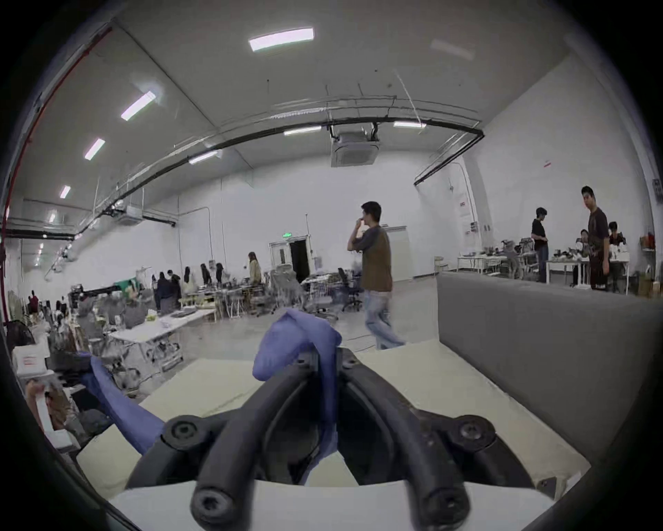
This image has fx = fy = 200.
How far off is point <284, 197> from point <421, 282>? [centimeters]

about 578cm

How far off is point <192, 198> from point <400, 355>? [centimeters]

about 951cm

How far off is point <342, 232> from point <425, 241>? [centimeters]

about 319cm

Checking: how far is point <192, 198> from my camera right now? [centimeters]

about 697cm

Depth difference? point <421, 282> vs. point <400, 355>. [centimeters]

about 502cm

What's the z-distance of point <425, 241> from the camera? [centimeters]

about 685cm

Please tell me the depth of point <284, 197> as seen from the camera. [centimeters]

about 694cm

